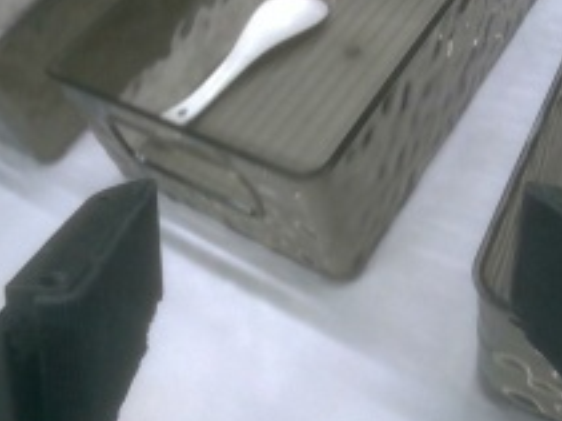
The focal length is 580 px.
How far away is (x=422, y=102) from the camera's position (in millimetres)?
233

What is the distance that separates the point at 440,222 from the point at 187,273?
11.7 centimetres

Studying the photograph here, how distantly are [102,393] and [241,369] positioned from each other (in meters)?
0.173

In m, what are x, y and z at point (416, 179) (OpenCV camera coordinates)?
(0.062, -0.014, 0.263)

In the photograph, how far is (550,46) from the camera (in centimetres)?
29.6

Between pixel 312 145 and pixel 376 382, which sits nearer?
pixel 376 382

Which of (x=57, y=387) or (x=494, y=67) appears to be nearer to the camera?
(x=57, y=387)

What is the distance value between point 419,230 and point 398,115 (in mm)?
59

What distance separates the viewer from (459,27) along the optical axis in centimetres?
23.7

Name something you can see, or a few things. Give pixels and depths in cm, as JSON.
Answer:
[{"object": "white spoon", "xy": [254, 54], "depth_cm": 33.0}]

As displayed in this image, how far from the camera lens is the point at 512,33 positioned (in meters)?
0.305

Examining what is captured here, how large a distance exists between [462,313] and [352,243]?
51 mm

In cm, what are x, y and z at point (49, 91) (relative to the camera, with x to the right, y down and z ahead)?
(-12.7, -6.5, 31.4)

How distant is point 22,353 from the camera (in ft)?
0.213

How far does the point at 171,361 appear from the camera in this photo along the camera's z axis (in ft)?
0.814

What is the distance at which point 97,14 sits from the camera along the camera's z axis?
1.061ft

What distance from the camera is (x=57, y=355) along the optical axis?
0.064m

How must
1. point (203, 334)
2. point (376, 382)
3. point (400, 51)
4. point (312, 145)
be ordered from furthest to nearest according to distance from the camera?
point (400, 51) → point (312, 145) → point (203, 334) → point (376, 382)
